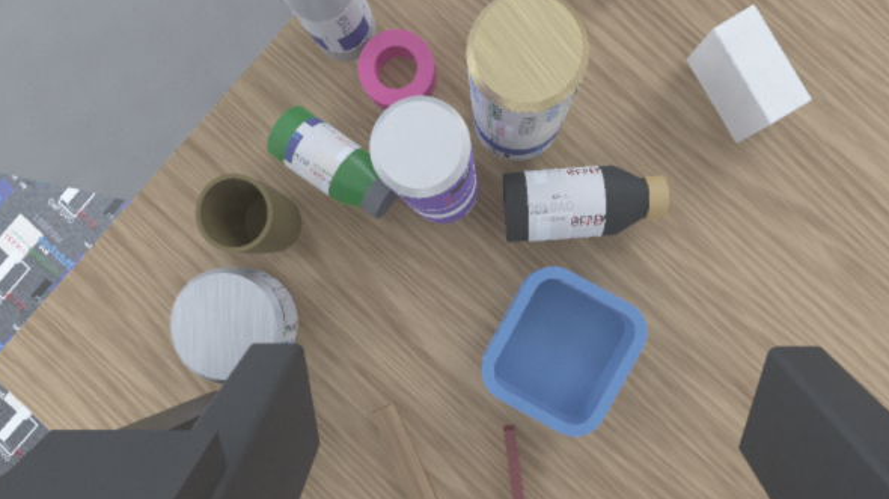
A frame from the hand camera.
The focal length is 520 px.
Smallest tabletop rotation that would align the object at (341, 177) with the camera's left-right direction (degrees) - 35°
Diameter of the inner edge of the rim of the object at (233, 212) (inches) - 1.8 in
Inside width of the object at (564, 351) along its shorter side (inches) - 3.0 in
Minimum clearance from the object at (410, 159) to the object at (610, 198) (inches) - 0.7 in
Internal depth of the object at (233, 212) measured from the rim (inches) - 2.2 in
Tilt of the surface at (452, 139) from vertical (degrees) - 89°
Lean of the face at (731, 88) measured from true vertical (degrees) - 0°
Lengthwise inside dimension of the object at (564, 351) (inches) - 3.4 in
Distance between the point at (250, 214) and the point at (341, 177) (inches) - 3.7 in
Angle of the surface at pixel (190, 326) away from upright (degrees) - 90°
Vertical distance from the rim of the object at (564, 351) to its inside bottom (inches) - 1.2 in
